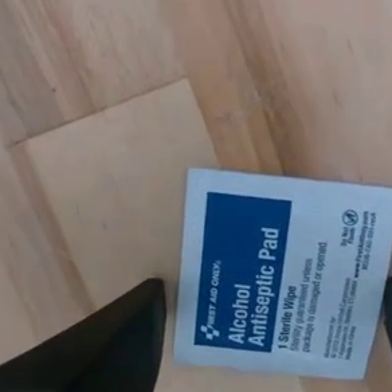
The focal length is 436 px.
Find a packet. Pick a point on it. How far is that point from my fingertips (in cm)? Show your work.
Where the fingertips would meet: pixel (279, 301), depth ≈ 11.0 cm
Packet: pixel (189, 295), depth ≈ 10.5 cm
Ahead = object depth - fingertip depth = 10.5 - 11.0 = -0.5 cm
Right of the fingertips ≈ -2.2 cm
Down from the fingertips ≈ -0.2 cm
Straight-line distance = √(ahead² + right² + down²) = √((-0.5)² + (-2.2)² + (-0.2)²) = 2.3 cm
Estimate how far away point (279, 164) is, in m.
0.098
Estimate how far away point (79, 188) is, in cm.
9.8
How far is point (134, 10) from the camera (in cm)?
8.9
